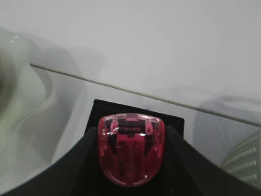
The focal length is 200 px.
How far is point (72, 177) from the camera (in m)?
0.070
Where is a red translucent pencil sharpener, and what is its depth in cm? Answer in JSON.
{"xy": [131, 149], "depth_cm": 10.3}
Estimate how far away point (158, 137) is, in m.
0.105
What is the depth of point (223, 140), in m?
0.264
